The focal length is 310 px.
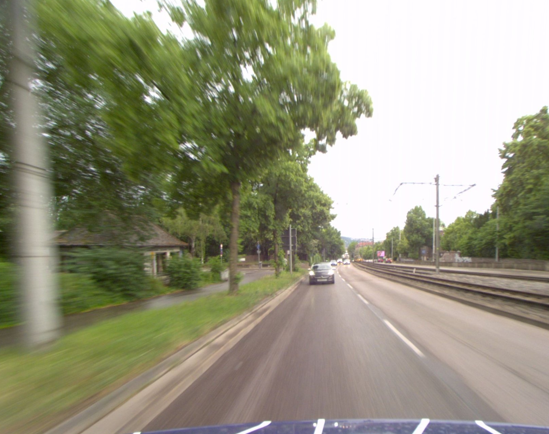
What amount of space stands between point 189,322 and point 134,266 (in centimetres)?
598

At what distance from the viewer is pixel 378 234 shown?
5857 centimetres

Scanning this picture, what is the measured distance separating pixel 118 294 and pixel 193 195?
5.35 m

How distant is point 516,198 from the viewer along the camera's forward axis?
30811mm

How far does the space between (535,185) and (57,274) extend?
42.4 meters

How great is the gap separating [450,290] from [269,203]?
1221cm

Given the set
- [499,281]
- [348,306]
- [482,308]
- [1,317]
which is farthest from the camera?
[499,281]

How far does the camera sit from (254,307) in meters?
9.39

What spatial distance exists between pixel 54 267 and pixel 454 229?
70.3m

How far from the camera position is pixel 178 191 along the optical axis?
13.9m

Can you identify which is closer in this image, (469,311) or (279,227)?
(469,311)

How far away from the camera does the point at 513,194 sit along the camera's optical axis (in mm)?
29772

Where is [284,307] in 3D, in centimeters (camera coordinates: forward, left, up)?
(1099, -42, -334)

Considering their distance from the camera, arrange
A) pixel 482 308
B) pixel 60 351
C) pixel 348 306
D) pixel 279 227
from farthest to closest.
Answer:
pixel 279 227, pixel 348 306, pixel 482 308, pixel 60 351

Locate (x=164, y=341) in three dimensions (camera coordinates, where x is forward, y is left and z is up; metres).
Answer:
(5.54, 1.90, -2.21)

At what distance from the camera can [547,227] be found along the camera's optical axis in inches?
968

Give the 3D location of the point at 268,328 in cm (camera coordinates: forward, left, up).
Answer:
(767, 13, -286)

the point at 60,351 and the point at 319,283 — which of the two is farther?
the point at 319,283

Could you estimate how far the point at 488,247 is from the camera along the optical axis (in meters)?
36.9

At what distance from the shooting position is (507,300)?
9.94 meters

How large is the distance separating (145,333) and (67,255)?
898 inches

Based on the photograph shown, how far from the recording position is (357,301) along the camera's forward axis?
11992 mm

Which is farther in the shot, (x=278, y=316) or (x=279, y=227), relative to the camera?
(x=279, y=227)
